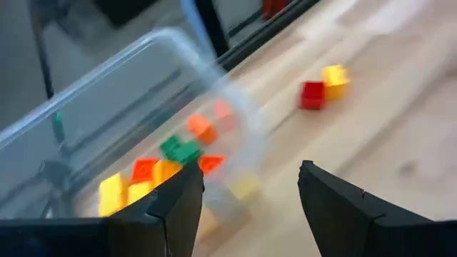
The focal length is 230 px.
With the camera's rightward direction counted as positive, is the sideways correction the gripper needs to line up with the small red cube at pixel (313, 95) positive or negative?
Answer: positive
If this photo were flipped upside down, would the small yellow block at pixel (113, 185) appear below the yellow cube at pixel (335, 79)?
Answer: no
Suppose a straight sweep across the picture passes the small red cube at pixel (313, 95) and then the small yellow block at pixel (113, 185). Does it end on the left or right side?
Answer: left
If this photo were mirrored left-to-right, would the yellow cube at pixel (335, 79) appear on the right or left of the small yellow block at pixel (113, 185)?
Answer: left
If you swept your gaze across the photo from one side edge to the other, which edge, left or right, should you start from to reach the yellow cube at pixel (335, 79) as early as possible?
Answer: right
